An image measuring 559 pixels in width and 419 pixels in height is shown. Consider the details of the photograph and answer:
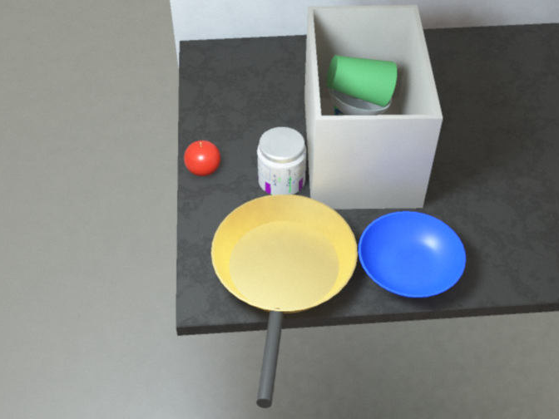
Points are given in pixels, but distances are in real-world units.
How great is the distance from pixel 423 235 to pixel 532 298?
0.204m

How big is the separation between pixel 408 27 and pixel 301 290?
54.3 centimetres

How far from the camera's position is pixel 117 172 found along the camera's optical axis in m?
2.552

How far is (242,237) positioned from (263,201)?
0.072 m

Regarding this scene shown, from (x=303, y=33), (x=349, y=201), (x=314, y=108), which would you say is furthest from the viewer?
(x=303, y=33)

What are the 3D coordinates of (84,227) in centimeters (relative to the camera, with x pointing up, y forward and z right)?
(-5.6, 240.2, -61.2)

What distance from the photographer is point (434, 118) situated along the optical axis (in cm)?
121.0

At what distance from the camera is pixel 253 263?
4.243ft

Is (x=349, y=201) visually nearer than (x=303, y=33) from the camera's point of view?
Yes

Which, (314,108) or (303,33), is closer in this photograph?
(314,108)

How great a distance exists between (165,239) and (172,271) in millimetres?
127

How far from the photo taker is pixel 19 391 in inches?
80.42

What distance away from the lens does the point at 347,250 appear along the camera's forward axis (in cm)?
128.3

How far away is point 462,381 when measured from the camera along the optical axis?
2064 millimetres

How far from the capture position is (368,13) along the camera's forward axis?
1405mm

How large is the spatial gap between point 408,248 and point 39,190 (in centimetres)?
155.9

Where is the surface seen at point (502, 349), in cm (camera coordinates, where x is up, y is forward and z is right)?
(-38.8, 212.6, 61.7)

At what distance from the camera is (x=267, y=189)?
1386 mm

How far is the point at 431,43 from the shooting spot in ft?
5.515

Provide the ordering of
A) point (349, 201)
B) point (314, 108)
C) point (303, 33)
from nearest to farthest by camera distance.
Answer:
point (314, 108)
point (349, 201)
point (303, 33)

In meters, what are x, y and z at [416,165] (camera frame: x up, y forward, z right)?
(0.075, 1.292, 0.230)

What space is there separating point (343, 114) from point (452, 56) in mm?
341
